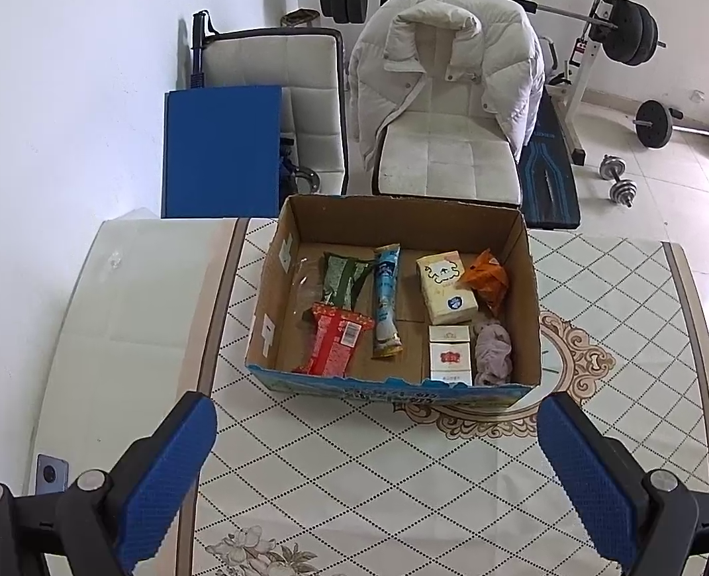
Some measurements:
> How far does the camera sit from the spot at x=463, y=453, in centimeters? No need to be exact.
approx. 49 centimeters
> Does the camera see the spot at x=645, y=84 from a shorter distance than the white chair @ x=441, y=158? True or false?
false
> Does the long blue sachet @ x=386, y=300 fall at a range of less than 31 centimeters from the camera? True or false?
false
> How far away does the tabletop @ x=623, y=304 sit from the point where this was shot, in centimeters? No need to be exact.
approx. 58 centimeters
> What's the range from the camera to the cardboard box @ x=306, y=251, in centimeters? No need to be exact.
approx. 65 centimeters
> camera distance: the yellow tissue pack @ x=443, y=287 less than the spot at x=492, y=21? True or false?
true
